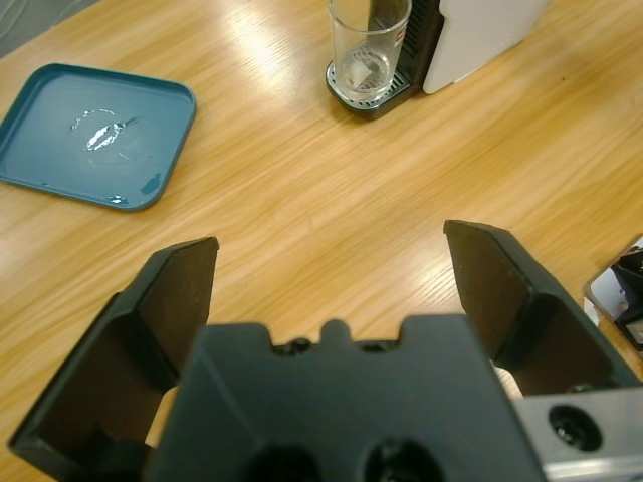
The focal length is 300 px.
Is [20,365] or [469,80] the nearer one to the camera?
[20,365]

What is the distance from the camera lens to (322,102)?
1.194ft

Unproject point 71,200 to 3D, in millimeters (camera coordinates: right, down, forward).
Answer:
(-292, -68, 337)

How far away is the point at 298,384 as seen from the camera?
4.8cm

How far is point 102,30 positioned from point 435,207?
0.508 metres

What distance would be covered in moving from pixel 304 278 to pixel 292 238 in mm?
46

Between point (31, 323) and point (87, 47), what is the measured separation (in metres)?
0.367

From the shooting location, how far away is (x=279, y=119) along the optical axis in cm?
35.9

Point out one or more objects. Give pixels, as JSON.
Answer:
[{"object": "glass", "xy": [368, 51]}]

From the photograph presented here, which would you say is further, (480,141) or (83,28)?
(83,28)

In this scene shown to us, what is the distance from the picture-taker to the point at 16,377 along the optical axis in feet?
0.952

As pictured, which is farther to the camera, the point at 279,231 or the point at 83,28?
the point at 83,28

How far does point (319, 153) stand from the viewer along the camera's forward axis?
1.140ft

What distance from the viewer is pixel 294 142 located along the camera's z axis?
1.153 ft

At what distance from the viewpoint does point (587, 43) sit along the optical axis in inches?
15.03

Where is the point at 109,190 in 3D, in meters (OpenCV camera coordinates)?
(-0.249, -0.080, 0.337)

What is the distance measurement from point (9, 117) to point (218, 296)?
361 millimetres

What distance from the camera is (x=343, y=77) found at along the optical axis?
12.36 inches
